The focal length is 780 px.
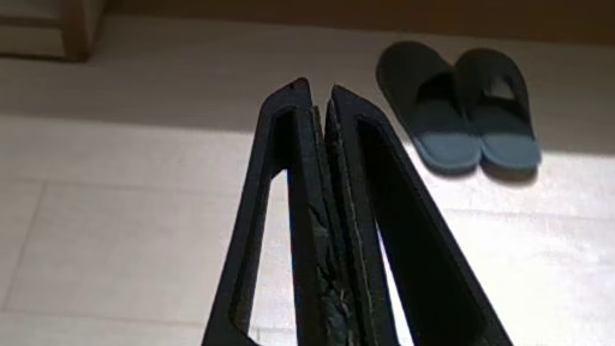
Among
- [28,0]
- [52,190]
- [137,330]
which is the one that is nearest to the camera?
[137,330]

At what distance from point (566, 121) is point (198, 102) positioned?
541 mm

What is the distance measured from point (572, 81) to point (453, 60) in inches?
7.33

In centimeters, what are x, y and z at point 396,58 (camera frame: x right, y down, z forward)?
(13.5, -17.7, 119.2)

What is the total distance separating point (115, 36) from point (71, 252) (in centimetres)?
43.2

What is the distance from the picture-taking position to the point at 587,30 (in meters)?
1.332

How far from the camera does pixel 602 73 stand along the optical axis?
49.36 inches

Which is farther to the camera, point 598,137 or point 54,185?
point 598,137

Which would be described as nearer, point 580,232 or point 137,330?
point 137,330

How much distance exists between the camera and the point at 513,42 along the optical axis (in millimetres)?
1292

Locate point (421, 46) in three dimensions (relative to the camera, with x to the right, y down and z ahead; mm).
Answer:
(173, -197, 1205)

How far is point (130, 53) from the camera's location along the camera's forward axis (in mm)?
1184

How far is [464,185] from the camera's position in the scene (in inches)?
41.35

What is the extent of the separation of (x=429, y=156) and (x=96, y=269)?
1.470ft

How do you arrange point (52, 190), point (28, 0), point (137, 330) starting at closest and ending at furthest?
point (137, 330), point (52, 190), point (28, 0)

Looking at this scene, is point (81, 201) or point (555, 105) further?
point (555, 105)

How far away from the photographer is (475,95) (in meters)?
1.134

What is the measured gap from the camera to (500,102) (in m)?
1.139

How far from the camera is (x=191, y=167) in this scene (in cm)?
102.9

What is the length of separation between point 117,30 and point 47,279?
0.487 metres

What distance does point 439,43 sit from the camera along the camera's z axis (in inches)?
49.96

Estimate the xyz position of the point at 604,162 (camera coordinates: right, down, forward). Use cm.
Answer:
(41.4, -1.6, 111.0)

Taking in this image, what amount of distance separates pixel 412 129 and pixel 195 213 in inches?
12.61
